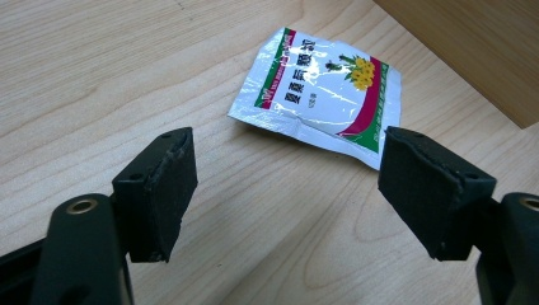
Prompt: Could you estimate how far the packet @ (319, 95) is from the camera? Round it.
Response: about 0.14 meters

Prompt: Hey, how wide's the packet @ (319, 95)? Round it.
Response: about 0.08 meters

